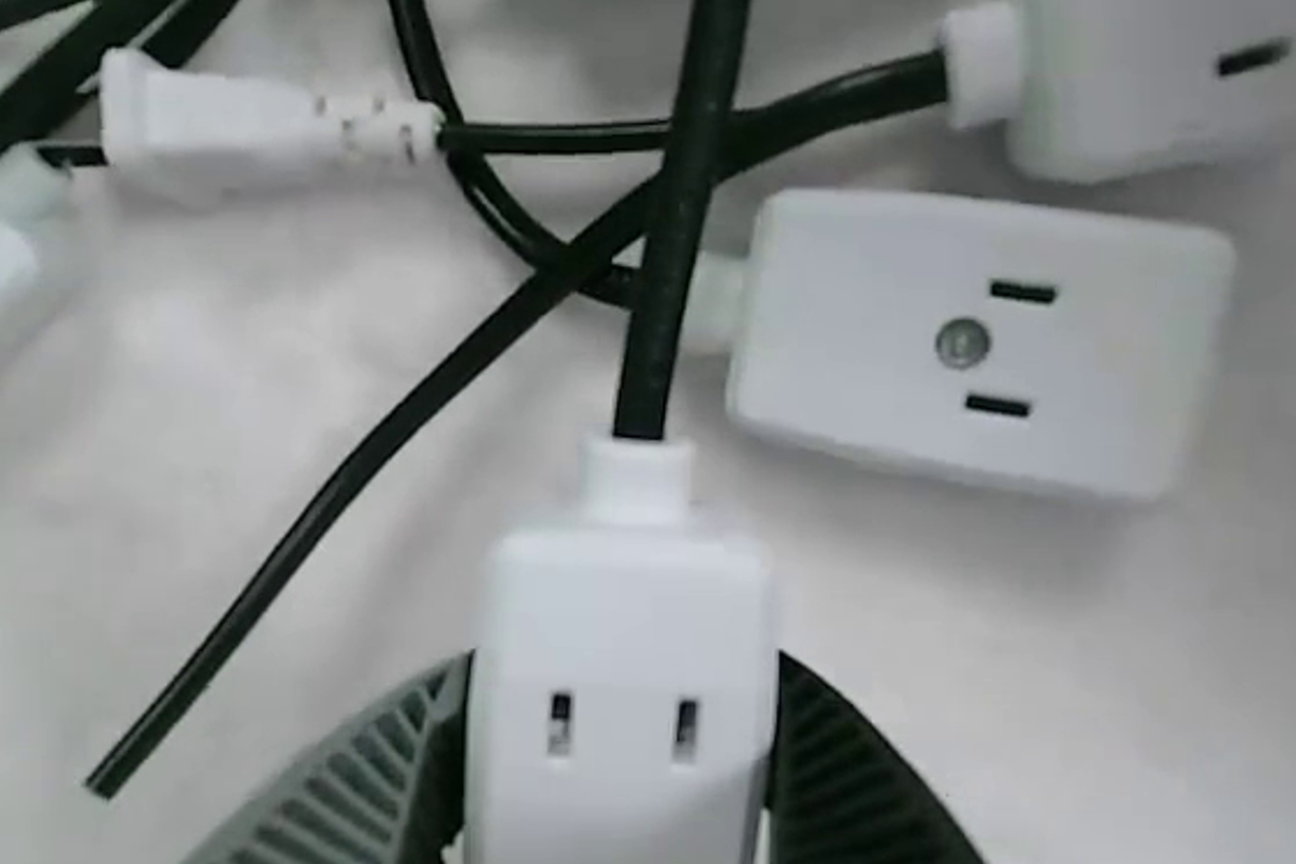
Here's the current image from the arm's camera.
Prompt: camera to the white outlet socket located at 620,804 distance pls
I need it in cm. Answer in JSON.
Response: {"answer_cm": 10.4}

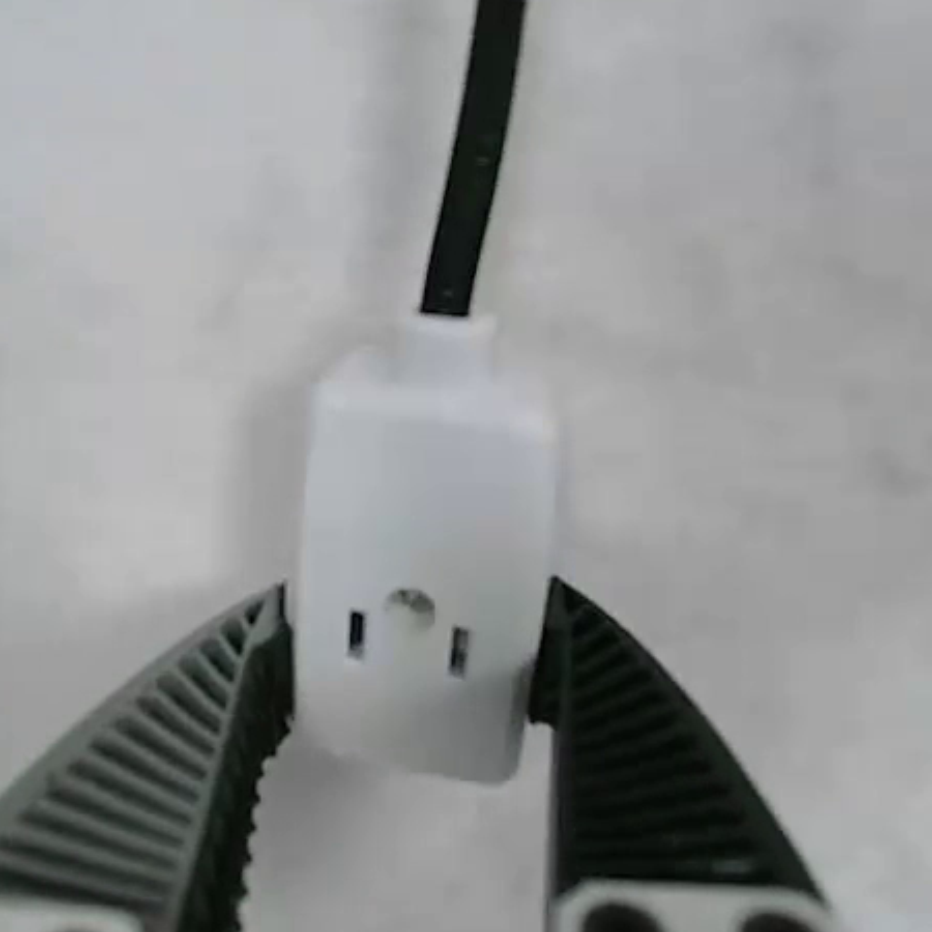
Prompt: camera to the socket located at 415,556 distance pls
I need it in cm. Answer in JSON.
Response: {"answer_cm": 10.9}

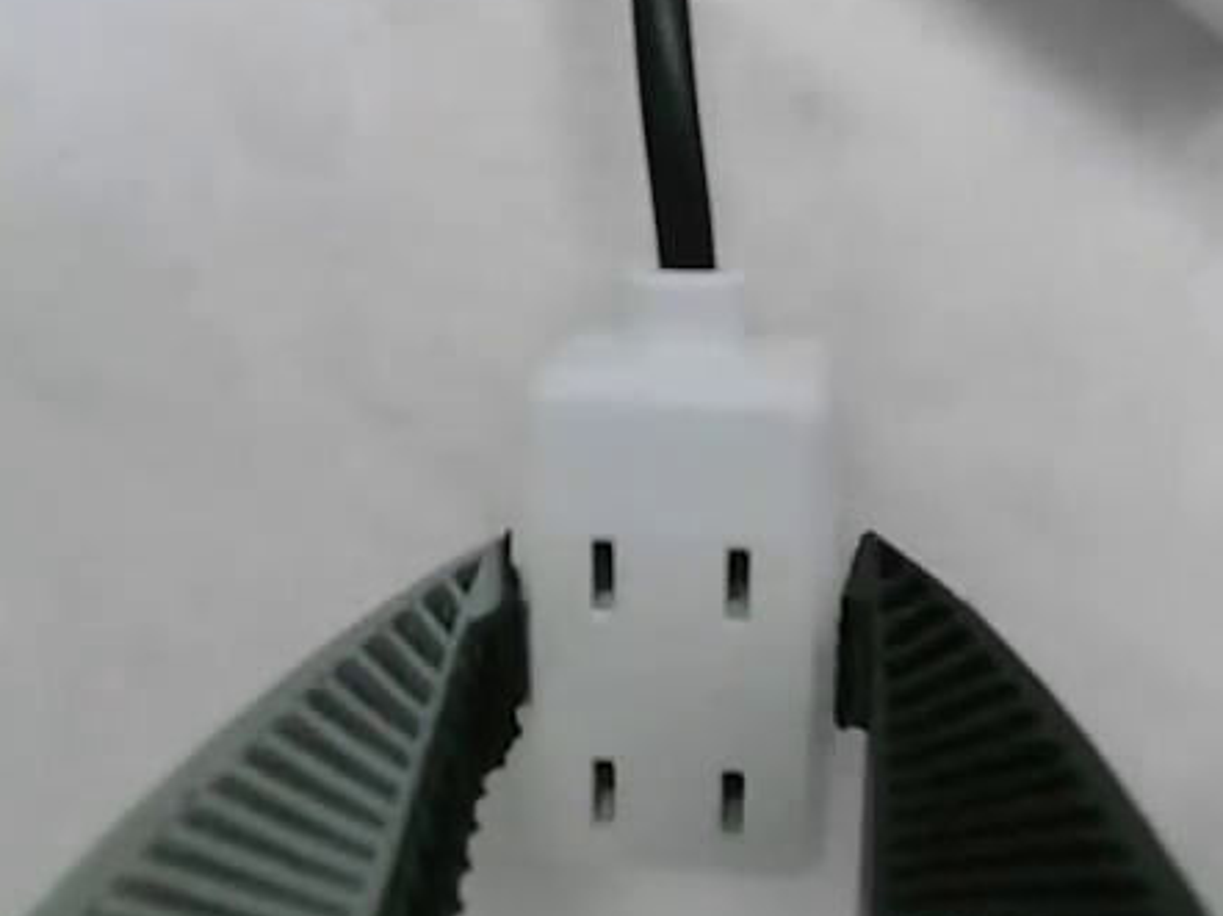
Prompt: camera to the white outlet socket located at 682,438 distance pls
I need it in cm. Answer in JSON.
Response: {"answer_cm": 10.8}

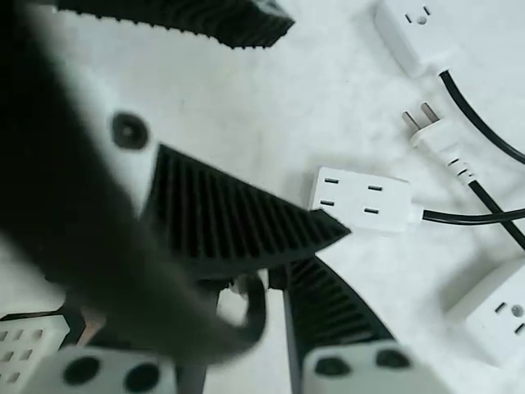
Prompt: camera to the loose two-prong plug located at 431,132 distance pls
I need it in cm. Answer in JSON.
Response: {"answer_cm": 20.5}

